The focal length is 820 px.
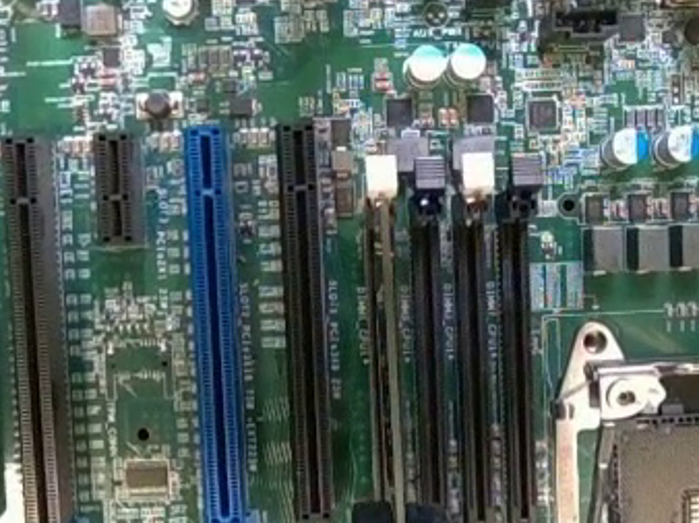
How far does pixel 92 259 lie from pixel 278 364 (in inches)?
1.98

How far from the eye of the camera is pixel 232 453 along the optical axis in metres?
0.183

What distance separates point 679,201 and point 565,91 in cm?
3.8

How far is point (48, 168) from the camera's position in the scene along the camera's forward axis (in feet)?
0.613

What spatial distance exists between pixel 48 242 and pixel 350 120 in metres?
0.076

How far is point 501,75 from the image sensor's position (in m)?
0.194

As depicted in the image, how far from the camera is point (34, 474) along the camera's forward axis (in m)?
0.182

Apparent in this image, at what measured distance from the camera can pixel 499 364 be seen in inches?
7.54

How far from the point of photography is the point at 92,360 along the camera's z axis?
0.626 ft

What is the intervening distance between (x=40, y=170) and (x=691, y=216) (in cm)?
15.2

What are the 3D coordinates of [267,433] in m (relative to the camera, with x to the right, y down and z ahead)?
(-0.019, 0.041, 0.191)

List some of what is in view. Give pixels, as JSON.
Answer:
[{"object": "ram", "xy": [389, 356]}]

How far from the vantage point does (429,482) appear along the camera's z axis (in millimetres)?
190

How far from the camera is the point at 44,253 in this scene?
18.7cm

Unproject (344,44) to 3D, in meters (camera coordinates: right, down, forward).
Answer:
(-0.001, -0.051, 0.193)
